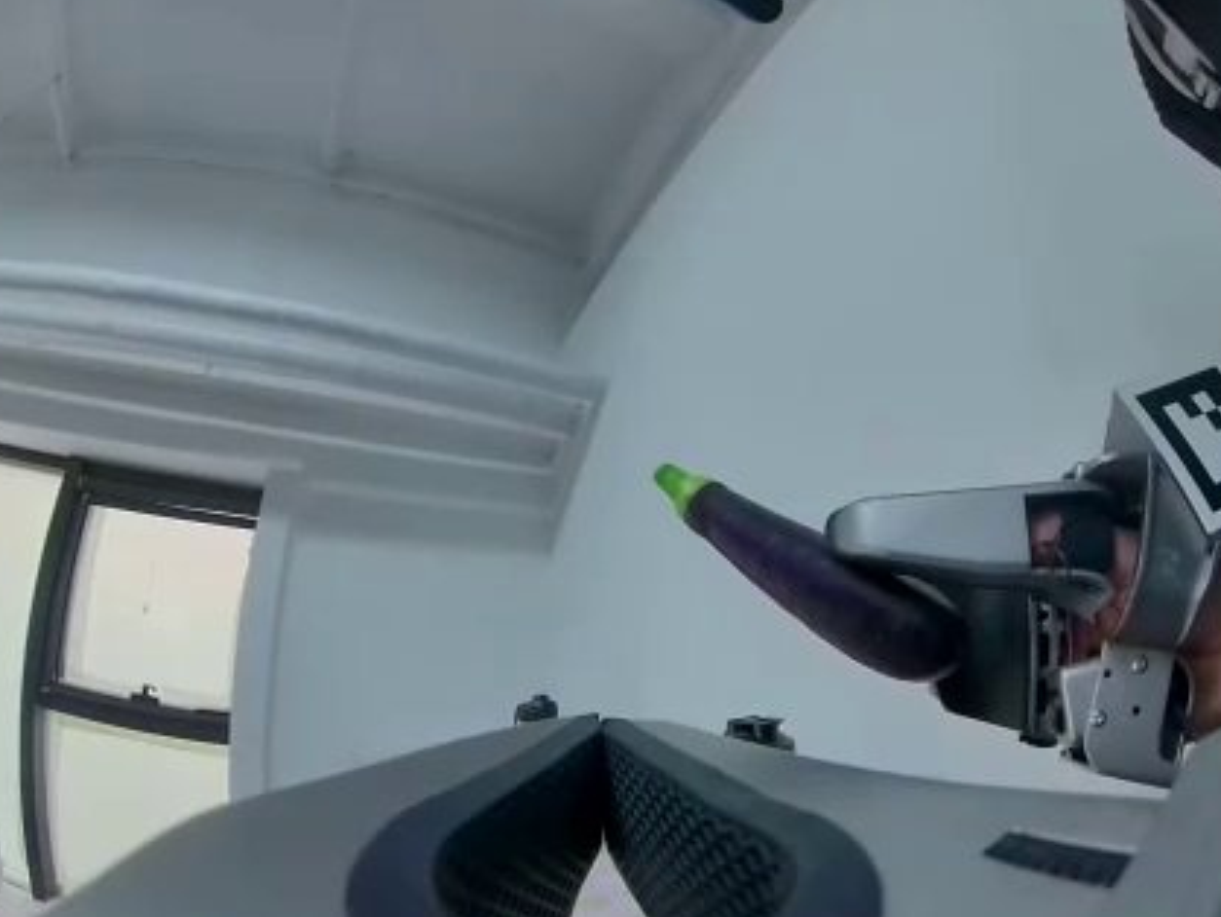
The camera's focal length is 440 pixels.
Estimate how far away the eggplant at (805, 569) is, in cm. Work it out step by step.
Physical span: about 3.3 cm
Edge pixels: (786, 608), (823, 534)
Apparent span = sqrt((823 - 786)^2 + (608 - 534)^2) = 83 px
Depth = focal length * physical span / apparent span = 440 * 3.3 / 83 = 17.5 cm
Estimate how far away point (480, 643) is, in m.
1.443
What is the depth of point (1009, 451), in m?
0.411
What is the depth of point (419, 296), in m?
1.638
